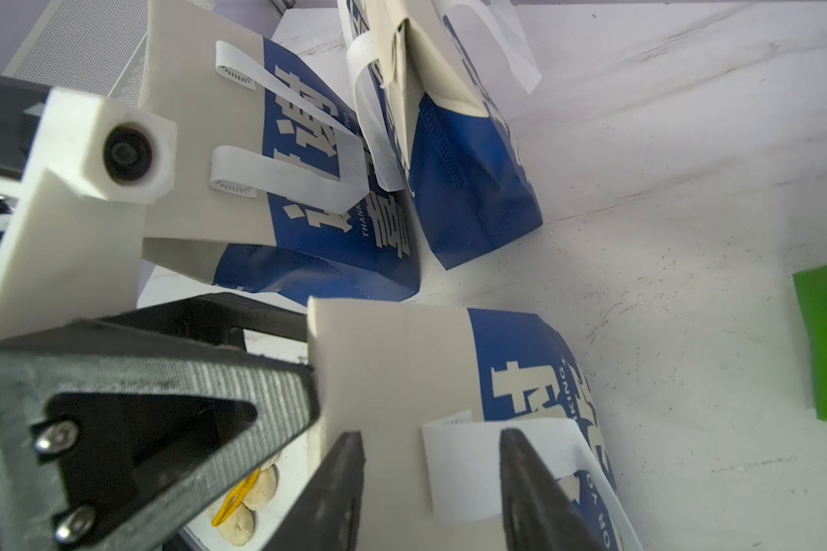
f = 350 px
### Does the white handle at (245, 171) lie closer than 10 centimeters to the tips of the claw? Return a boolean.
false

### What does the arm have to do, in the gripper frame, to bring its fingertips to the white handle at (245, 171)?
12.2 centimeters left, then 2.6 centimeters up, then 16.6 centimeters forward

